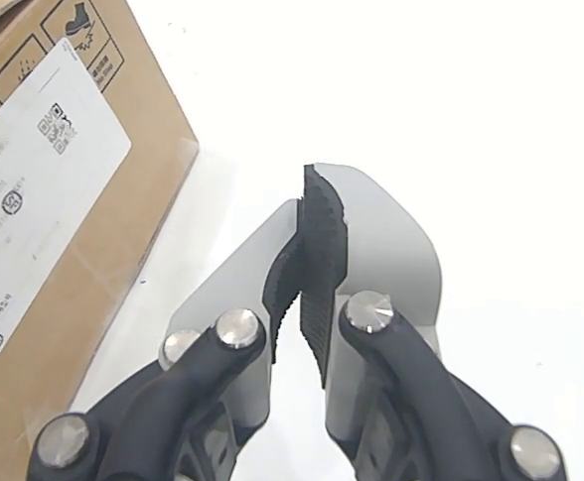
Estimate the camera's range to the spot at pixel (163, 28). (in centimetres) roughly 44.0cm
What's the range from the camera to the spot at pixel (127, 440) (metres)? roughly 0.071m
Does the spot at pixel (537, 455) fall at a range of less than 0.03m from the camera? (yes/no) no
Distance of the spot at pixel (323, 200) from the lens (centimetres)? roughly 10.9cm
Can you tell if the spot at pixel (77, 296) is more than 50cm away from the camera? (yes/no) no
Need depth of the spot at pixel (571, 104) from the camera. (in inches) roughly 12.4in
